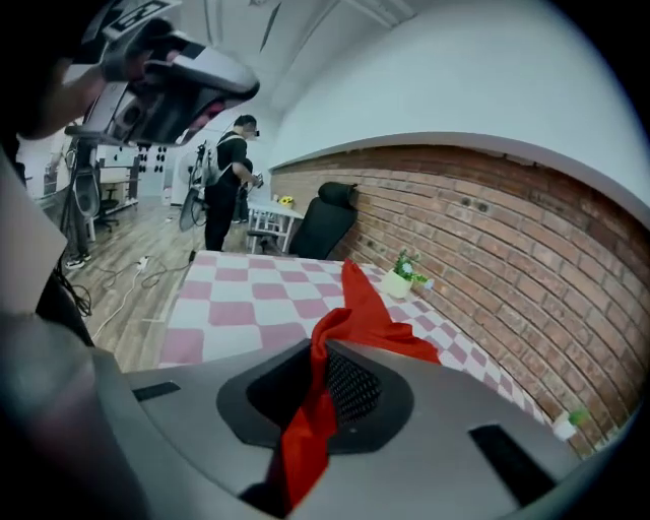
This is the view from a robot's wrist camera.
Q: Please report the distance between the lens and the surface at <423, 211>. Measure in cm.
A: 60.1
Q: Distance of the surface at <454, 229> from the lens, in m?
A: 0.486
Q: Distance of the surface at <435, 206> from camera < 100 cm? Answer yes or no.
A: yes
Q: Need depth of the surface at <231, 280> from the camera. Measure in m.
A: 0.341
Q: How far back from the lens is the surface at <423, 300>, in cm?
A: 57.6
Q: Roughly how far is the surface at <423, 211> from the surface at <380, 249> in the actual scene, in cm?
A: 29.1
